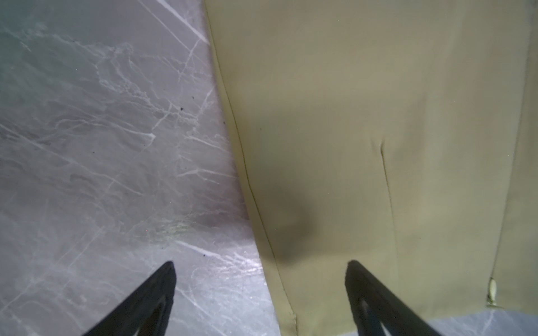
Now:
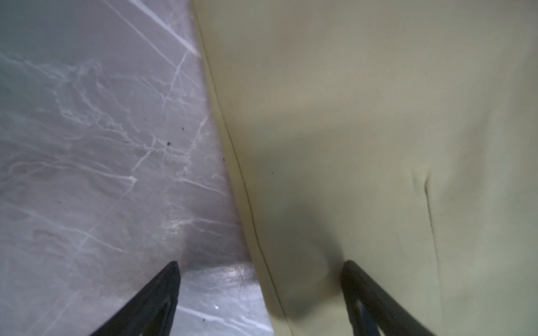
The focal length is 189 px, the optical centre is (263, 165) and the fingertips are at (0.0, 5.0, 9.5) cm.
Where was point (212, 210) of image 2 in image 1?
[213, 163]
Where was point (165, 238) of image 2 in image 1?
[175, 185]
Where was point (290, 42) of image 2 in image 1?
[277, 36]
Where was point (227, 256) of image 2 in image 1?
[224, 201]
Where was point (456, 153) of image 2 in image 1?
[402, 124]
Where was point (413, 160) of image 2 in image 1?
[369, 128]
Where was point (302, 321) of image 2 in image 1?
[289, 263]
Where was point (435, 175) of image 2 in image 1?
[388, 140]
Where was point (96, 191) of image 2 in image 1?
[123, 144]
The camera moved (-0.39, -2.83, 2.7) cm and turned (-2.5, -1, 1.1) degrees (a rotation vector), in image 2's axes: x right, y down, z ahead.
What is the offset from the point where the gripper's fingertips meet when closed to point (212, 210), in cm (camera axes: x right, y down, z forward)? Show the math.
Match in image 1: (213, 163)
Lens distortion: small
Corrected for the turn = (213, 163) rotated by (2.5, 1, -1.1) degrees = (216, 156)
Shift in y = 156 - 210 = -54 px
Pixels from centre = 156 - 165 = -9 px
Depth = (focal length · move down - pixels from centre · move ahead) / shift = (189 · (-2.83) - (-9) · 2.7) / (-54) = (-534.87 - (-24.3)) / (-54) = -510.57 / (-54) = 9.5 cm
Right of the camera ≈ -2.5 cm
Down from the camera ≈ 2.1 cm
Offset = (right, down, depth) - fingertips = (-2.5, 2.1, 9.5) - (0.0, 5.0, 9.5) = (-2.5, -2.9, 0.0) cm
Between the fingers? no
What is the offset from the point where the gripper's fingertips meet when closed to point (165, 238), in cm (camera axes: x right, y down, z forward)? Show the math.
Match in image 1: (175, 185)
Lens distortion: small
Corrected for the turn = (175, 185) rotated by (2.5, 1, -1.1) degrees = (180, 178)
Shift in y = 178 - 238 = -60 px
Pixels from centre = 178 - 165 = 13 px
Depth = (focal length · move down - pixels from centre · move ahead) / shift = (189 · (-2.83) - 13 · 2.7) / (-60) = (-534.87 - 35.1) / (-60) = -569.97 / (-60) = 9.5 cm
Right of the camera ≈ -4.9 cm
Down from the camera ≈ 3.5 cm
Offset = (right, down, depth) - fingertips = (-4.9, 3.5, 9.5) - (0.0, 5.0, 9.5) = (-4.9, -1.5, 0.0) cm
Between the fingers? maybe
